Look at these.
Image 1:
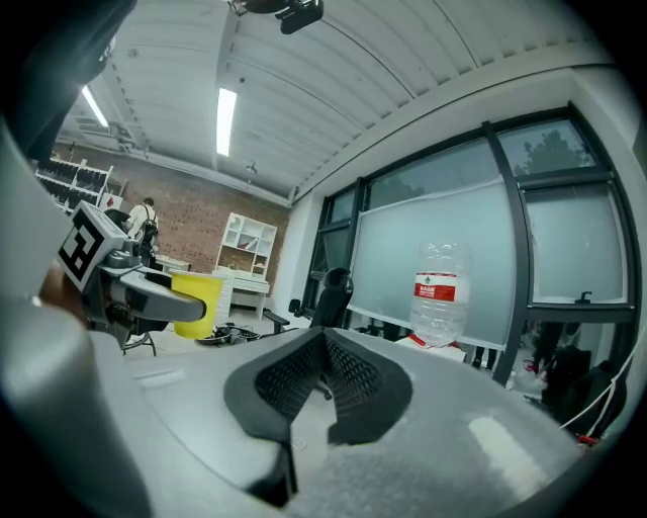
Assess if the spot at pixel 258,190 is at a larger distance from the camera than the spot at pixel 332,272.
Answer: yes
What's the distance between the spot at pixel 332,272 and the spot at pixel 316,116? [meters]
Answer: About 1.79 m, straight-line.
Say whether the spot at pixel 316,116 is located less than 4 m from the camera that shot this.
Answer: yes
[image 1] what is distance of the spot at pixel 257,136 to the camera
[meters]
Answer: Somewhere near 1.76 m.
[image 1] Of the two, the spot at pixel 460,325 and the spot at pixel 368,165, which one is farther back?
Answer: Farther: the spot at pixel 368,165
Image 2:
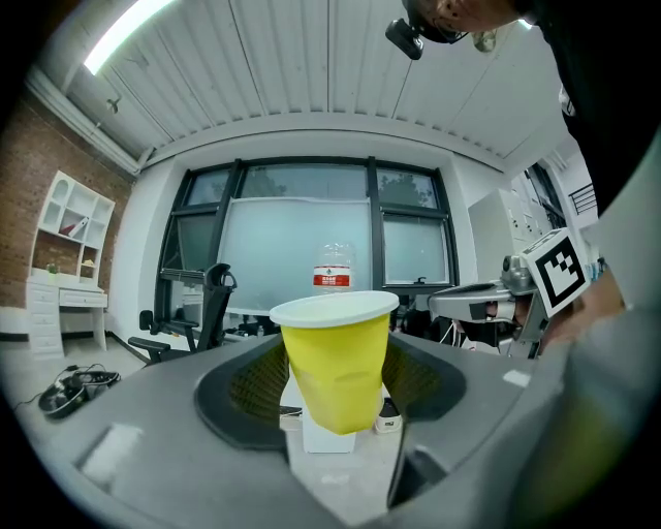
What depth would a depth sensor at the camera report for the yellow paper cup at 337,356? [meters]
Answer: 0.07 m or so.
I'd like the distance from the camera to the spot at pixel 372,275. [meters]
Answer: Roughly 1.39 m.
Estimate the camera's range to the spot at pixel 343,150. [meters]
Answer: Around 1.55 m.
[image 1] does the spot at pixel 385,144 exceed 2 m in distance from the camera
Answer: no
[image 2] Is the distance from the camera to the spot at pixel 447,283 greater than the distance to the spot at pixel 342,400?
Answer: yes
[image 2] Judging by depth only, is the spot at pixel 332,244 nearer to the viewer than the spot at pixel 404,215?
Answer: yes
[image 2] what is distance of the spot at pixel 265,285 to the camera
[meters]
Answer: Roughly 1.40 m from the viewpoint.
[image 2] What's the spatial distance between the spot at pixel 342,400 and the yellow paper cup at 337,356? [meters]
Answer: It comes to 0.03 m.
